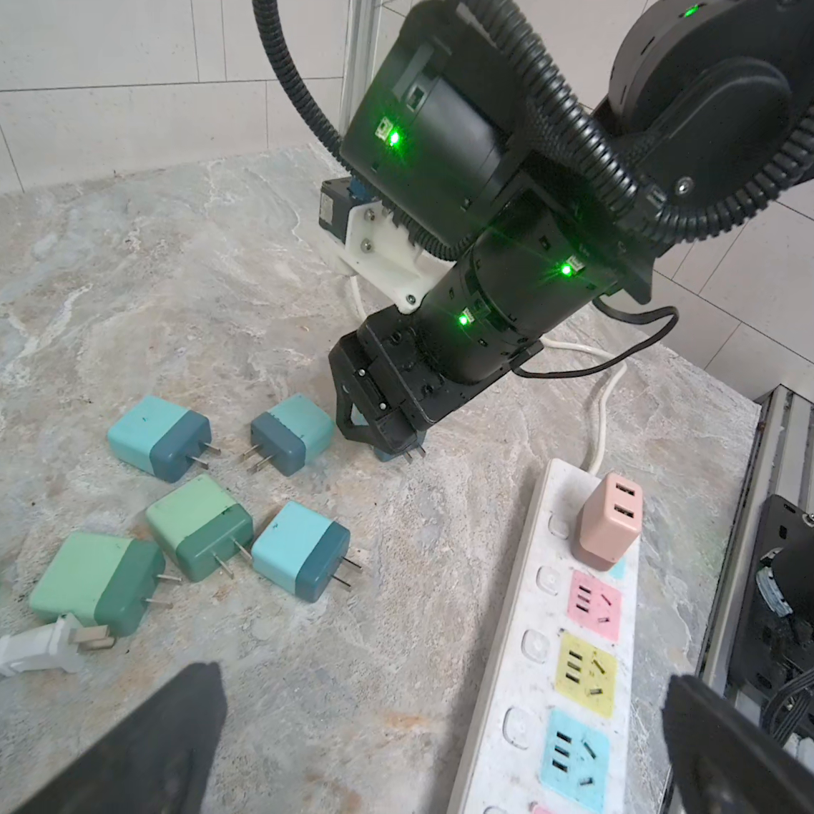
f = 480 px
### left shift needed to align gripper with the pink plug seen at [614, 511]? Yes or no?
No

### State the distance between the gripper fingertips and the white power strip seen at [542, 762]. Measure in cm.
About 18.9 cm

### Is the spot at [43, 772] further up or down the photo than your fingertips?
Down

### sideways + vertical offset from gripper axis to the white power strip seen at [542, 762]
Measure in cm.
Right by 5.0 cm / down by 16.4 cm

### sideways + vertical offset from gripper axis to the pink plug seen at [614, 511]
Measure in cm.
Right by 10.7 cm / down by 9.7 cm

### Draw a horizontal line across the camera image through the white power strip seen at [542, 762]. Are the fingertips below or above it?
Above

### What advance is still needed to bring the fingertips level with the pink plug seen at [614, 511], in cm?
About 17.6 cm

